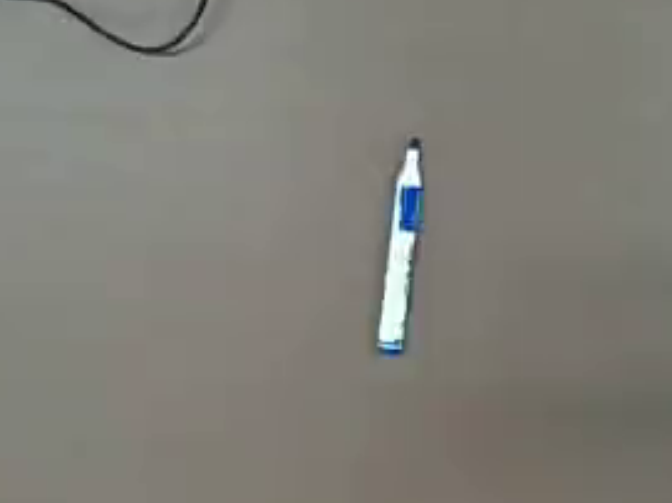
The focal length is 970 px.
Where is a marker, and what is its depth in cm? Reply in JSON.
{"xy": [407, 187], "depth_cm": 60.9}
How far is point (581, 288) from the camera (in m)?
0.62
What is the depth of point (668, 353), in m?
0.62
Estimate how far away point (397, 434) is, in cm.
63.7
